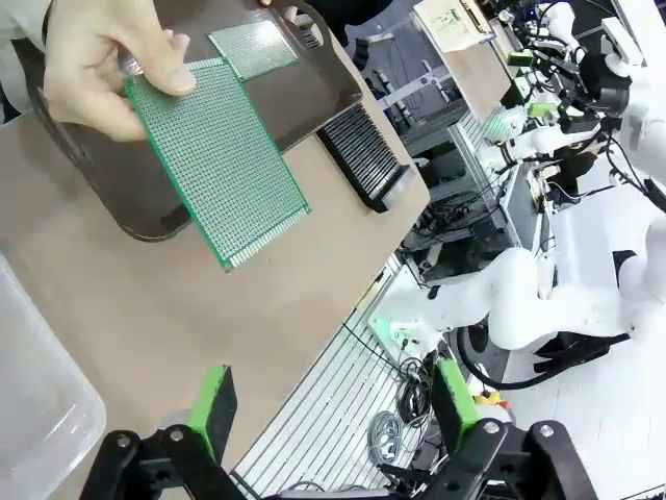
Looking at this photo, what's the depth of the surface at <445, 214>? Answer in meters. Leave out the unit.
2.51
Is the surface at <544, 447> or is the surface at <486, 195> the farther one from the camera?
surface at <486, 195>
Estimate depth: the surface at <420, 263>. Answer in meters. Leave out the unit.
2.41
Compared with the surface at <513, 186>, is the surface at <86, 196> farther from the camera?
no
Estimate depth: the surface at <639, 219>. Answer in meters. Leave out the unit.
2.58
